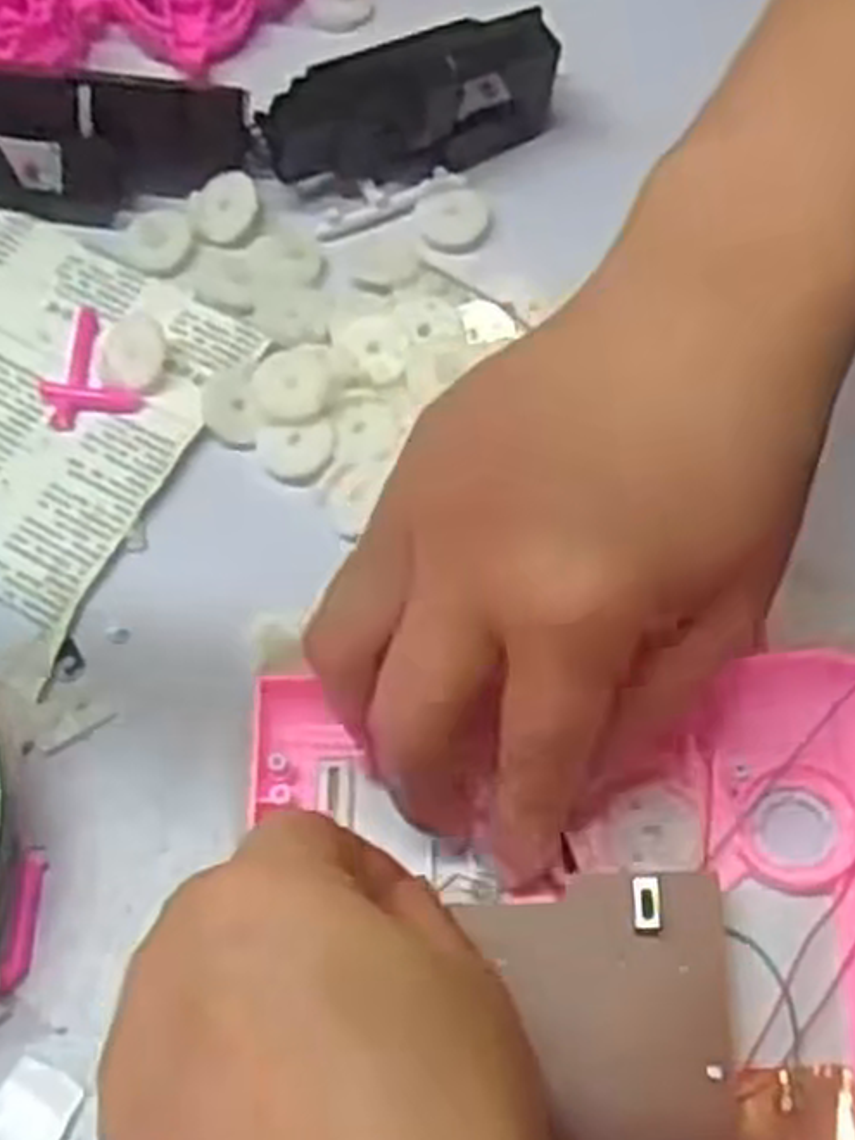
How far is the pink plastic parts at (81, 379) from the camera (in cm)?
40.9
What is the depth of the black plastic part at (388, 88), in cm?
42.7
